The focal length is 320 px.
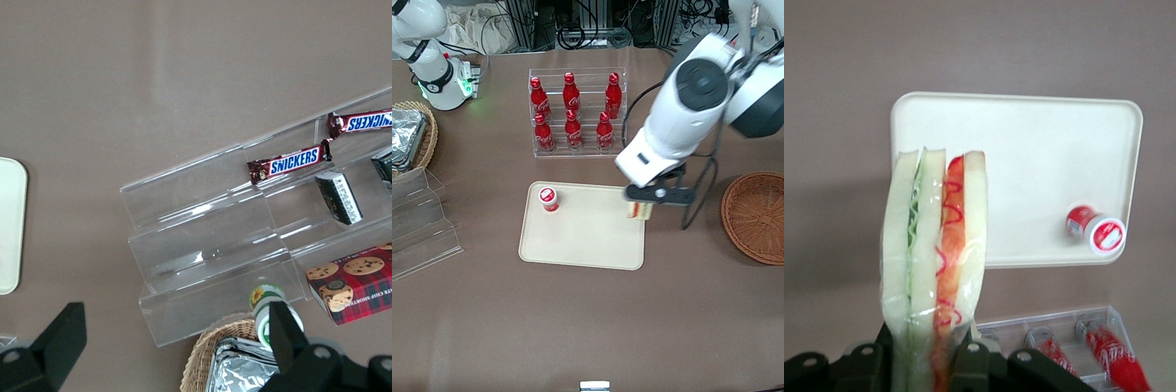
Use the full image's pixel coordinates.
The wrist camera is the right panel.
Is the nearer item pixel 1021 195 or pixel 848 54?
pixel 848 54

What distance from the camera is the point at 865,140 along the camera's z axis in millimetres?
449

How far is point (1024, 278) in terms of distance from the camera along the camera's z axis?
53.1cm

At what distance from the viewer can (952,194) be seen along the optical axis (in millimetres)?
138

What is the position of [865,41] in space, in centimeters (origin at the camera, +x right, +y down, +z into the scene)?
(-15.4, -20.8, 42.4)

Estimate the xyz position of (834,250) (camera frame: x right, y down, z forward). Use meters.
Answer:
(-0.223, 0.083, 0.475)

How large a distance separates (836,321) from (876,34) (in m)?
0.44

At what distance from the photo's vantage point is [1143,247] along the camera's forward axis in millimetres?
551

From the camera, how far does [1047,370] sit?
0.10m

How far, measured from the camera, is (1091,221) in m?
0.47

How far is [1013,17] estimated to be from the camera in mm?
445

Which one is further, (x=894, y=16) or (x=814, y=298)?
(x=814, y=298)

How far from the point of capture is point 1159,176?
20.79 inches

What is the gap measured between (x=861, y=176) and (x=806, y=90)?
0.447 ft

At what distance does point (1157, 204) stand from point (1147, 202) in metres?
0.02

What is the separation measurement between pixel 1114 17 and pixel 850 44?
1.231 ft

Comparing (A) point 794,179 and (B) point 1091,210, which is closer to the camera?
(A) point 794,179
